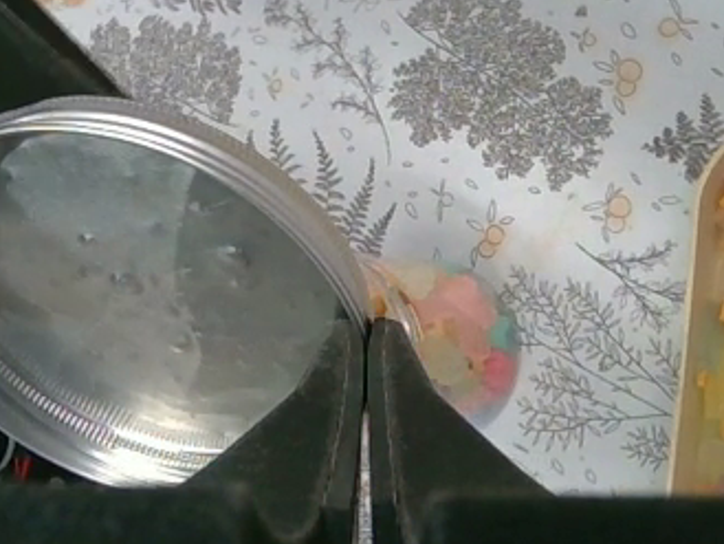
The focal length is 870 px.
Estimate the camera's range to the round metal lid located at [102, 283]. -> 15.7 cm.
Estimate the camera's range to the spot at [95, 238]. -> 15.0 cm.
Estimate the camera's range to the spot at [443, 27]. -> 42.7 cm.
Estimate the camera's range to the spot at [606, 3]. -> 38.0 cm.
